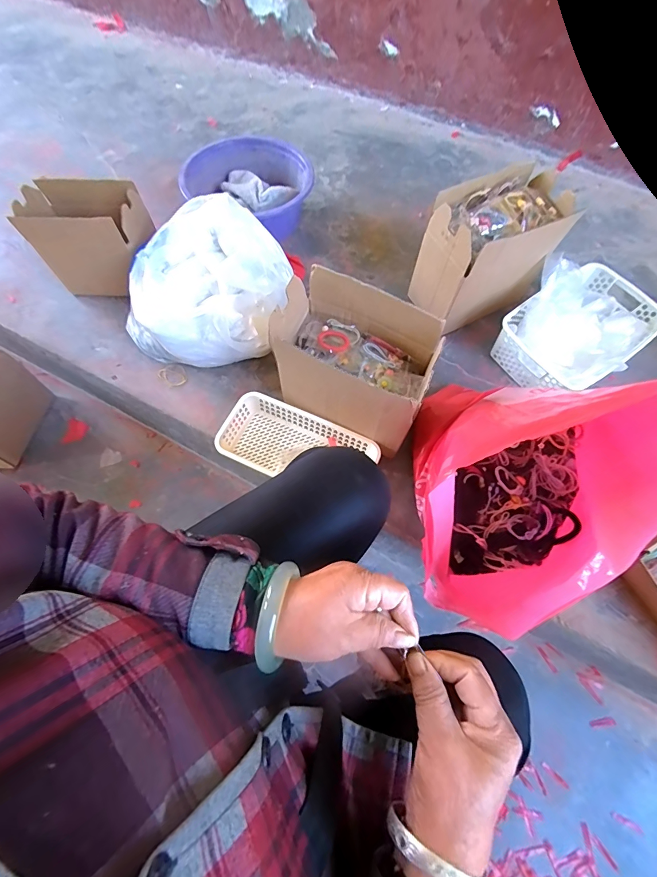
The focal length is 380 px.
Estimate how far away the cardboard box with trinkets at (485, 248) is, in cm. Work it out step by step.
Edge pixels: (408, 293), (582, 213)
True span ≈ 37.6 cm
Span in the image = sqrt((582 - 408)^2 + (293 - 213)^2) = 192 px
Distance = focal length * true span / span in the image = 380 * 37.6 / 192 = 74.4 cm
